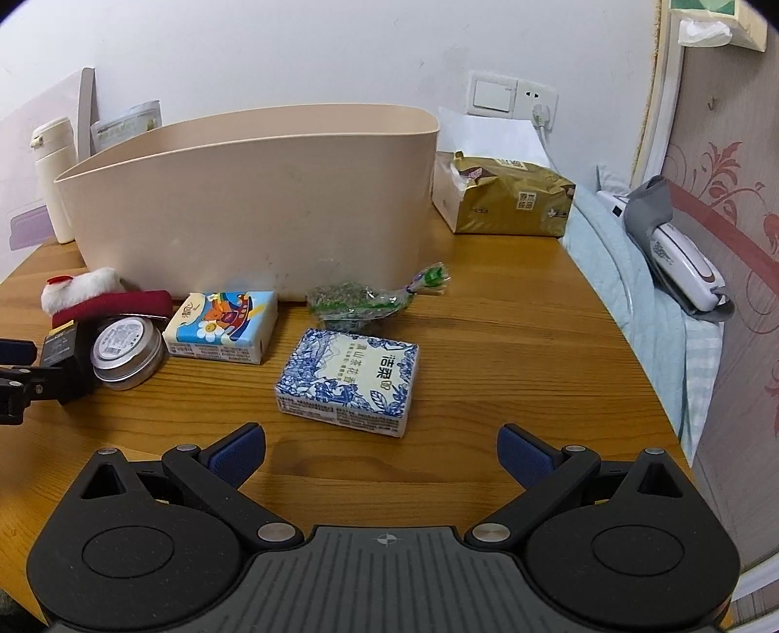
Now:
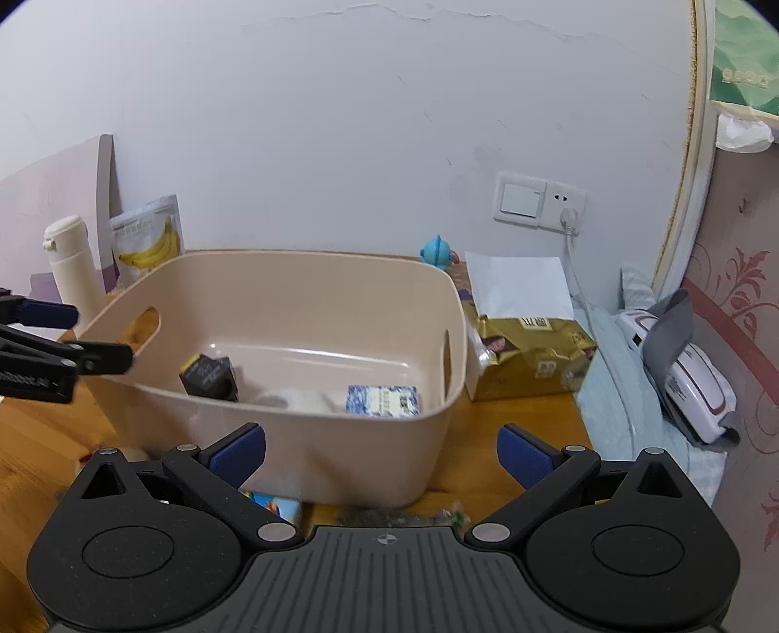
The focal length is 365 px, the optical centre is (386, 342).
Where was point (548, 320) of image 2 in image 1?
[524, 163]
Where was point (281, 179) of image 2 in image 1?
[259, 87]
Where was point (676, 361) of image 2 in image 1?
[658, 227]
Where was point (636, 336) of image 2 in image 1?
[616, 208]
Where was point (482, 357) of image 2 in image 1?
[461, 185]
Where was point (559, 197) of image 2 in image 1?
[530, 94]
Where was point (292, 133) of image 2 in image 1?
[270, 43]
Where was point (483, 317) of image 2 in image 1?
[459, 154]
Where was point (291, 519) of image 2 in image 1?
[263, 306]
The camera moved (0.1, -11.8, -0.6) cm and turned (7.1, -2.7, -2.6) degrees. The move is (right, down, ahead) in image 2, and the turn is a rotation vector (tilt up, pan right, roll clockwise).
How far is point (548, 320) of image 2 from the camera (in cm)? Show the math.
Match in image 1: (524, 163)
Lens distortion: too large to triangulate
Depth by eye ≈ 35.5 cm
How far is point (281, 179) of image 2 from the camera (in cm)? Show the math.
Match in image 1: (259, 87)
Lens distortion: too large to triangulate
Depth by eye ≈ 58.2 cm
